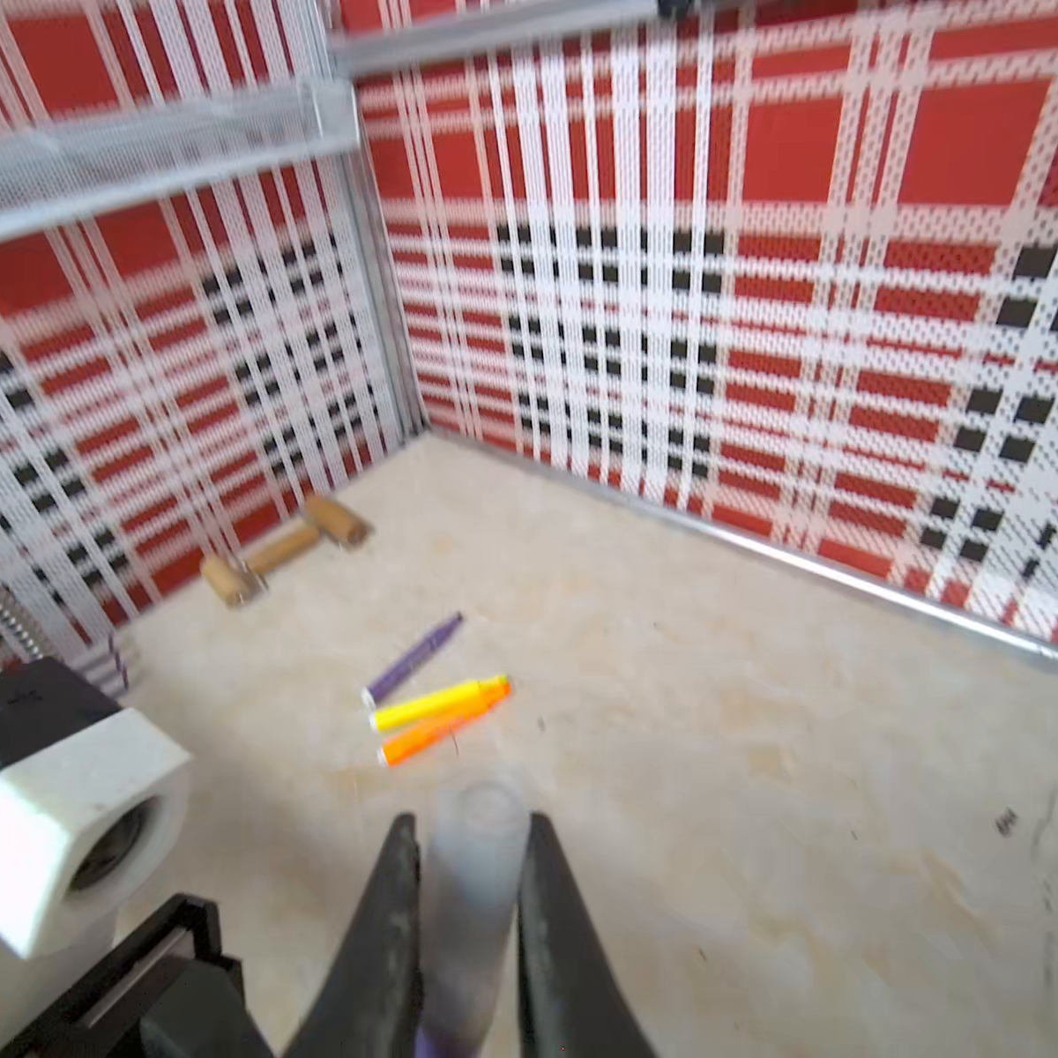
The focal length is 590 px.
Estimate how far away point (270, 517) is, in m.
0.849
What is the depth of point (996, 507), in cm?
49.5
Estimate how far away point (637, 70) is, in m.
0.502
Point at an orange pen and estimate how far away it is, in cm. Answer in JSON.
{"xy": [422, 736], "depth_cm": 49.5}
